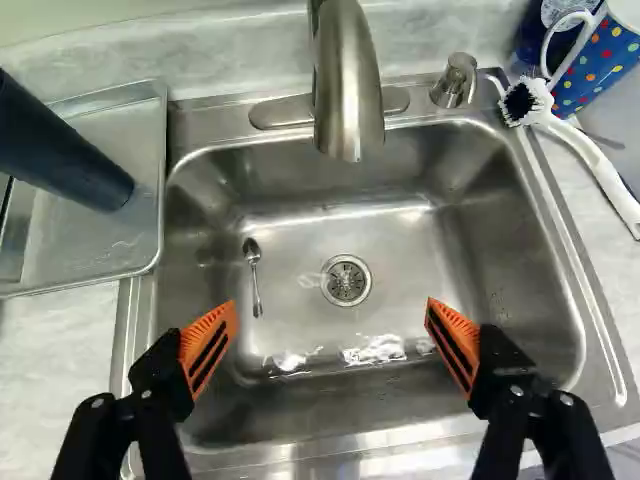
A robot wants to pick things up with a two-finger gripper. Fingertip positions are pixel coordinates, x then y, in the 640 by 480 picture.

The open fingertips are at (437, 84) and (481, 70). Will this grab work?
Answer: Yes

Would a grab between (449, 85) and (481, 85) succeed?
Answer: Yes

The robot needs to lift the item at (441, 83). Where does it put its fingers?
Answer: [[434, 78], [480, 75]]

